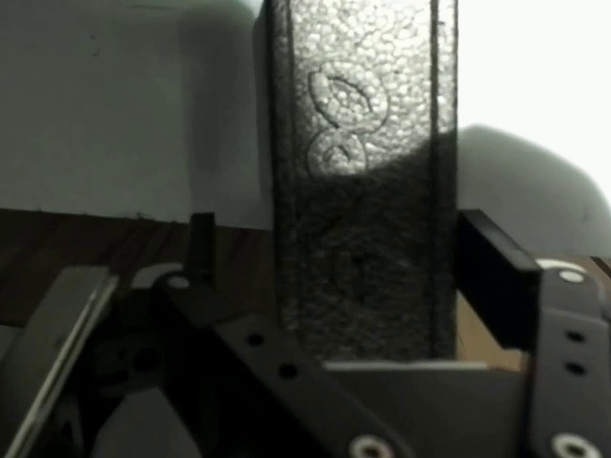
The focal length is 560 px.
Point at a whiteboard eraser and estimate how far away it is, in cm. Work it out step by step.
Position in the image: (362, 137)
Opposite edges: (269, 160), (456, 160)
Span in the image = 456 − 269 = 187 px
True span ≈ 5.1 cm
Depth = focal length × true span / span in the image = 560 × 5.1 / 187 = 15.3 cm
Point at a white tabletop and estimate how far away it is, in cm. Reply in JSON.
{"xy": [71, 106], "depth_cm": 19.6}
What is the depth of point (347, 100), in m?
0.15
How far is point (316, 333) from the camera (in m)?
0.16
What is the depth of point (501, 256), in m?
0.14
